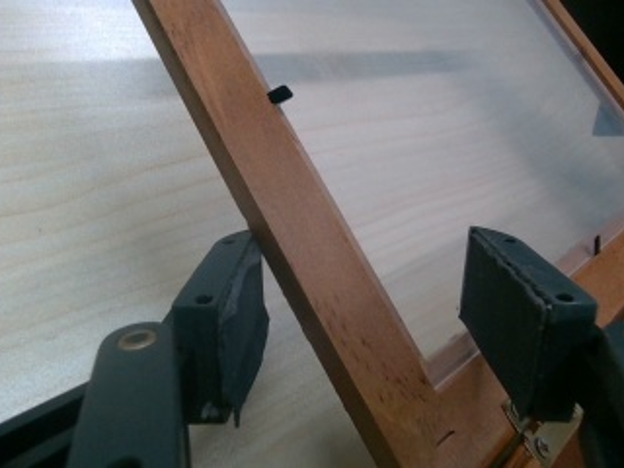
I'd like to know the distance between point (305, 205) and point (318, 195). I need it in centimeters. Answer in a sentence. In the real scene, point (305, 205) and point (318, 195) are separated by 0.4 centimeters, point to point.
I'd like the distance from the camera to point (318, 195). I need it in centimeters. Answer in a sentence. The estimated depth of point (318, 195) from the camera is 9.3 centimeters.
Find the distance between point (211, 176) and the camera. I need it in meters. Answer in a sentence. The range from the camera to point (211, 176) is 0.164 meters.
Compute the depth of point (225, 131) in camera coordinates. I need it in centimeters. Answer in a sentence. The range from the camera to point (225, 131) is 8.8 centimeters.
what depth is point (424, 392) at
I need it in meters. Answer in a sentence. The distance from the camera to point (424, 392) is 0.083 meters.
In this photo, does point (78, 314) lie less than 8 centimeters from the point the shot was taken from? no
